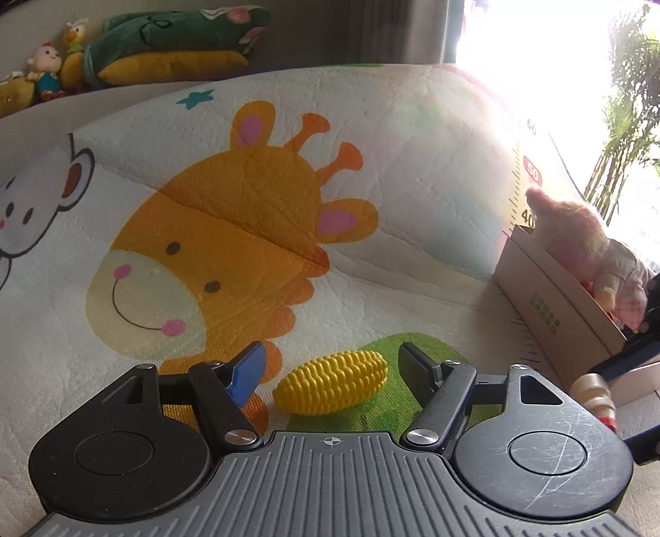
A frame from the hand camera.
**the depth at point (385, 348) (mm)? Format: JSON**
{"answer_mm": 207}

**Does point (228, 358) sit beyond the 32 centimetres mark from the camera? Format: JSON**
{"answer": false}

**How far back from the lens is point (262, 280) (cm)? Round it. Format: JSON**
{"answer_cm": 25}

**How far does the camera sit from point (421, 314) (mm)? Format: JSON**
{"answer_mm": 245}

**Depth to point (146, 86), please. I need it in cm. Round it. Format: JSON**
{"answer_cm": 62}

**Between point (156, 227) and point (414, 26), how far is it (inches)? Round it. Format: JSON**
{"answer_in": 27}

